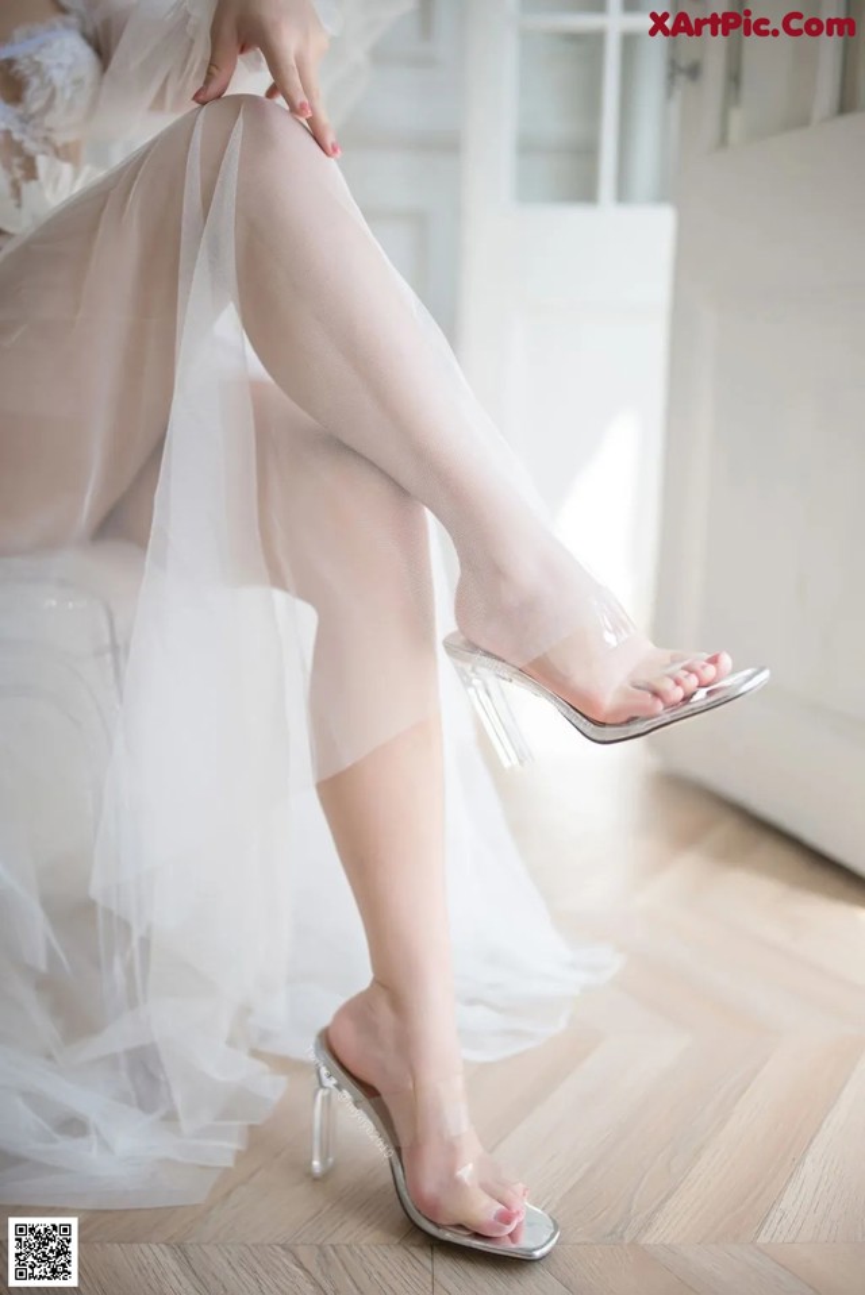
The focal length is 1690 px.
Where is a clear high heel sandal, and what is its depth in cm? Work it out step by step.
Pixel: (507, 724)
Edges: (469, 697), (761, 686)
Size in pixels = sqrt((761 - 469)**2 + (697 - 686)**2) = 292 px
Actual size ~ 20.0 cm
Depth = focal length * actual size / size in pixels = 1690 * 20.0 / 292 = 115.8 cm
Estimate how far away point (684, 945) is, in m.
1.51
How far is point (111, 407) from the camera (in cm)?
115.0
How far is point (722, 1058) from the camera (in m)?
1.32
